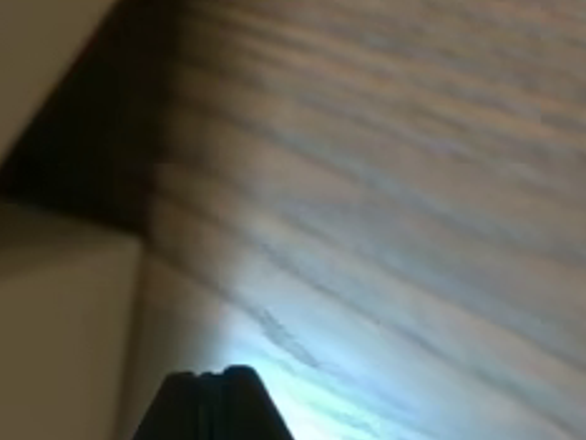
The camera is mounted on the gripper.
- Quick check: how far is pixel (386, 360) from pixel (119, 252) (millimeters)? Use a full sentence.
- The straight-line distance between pixel (386, 360) and pixel (119, 252) is 80 mm.
- Quick check: how far is pixel (526, 390) from pixel (66, 174) (millimeters)? Use a full sentence.
- The straight-line distance between pixel (526, 390) and pixel (66, 174) is 147 mm.
- Quick check: how far is pixel (557, 227) from pixel (124, 152) (millimeters)? Use a full sentence.
- The straight-line distance between pixel (557, 227) and pixel (124, 152) is 125 mm.
- How far back from the lens is pixel (562, 423) (millimeters)? Use a full sentence.
- Along the camera's viewing axis, pixel (562, 423) is 216 mm out.
